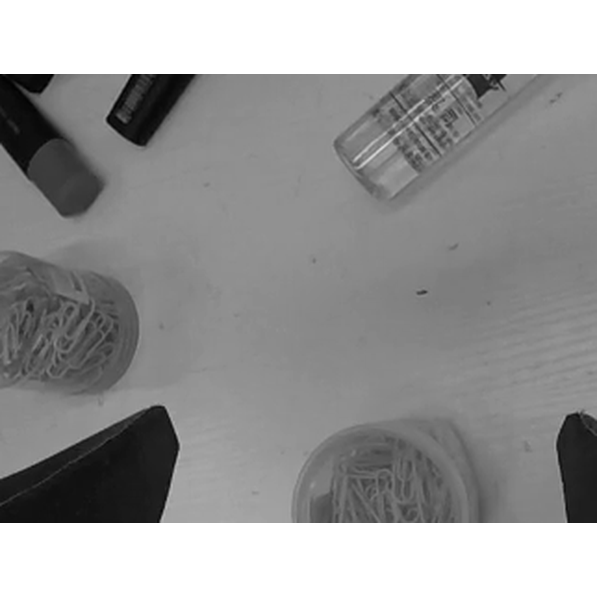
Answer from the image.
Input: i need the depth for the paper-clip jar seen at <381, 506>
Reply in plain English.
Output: The camera is separated from the paper-clip jar seen at <381, 506> by 22.7 cm.
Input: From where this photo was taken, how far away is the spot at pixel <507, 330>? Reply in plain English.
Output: The range from the camera to the spot at pixel <507, 330> is 27.1 cm.
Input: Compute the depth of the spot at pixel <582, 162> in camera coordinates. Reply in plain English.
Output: The distance from the camera to the spot at pixel <582, 162> comes out to 26.9 cm.
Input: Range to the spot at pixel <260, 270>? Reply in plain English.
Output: In this image, the depth of the spot at pixel <260, 270> is roughly 32.8 cm.
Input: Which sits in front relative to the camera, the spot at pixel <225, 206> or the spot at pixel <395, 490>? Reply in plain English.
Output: Depth-wise, of the spot at pixel <225, 206> and the spot at pixel <395, 490>, the nearer is the spot at pixel <395, 490>.
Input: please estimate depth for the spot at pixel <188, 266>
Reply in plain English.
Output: In camera coordinates, the spot at pixel <188, 266> has a depth of 34.6 cm.
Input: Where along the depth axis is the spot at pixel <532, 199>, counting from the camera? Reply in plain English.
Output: Along the camera's viewing axis, the spot at pixel <532, 199> is 27.5 cm out.
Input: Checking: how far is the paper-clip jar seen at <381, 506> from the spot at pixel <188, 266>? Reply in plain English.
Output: In the real scene, the paper-clip jar seen at <381, 506> and the spot at pixel <188, 266> are separated by 16.3 cm, point to point.
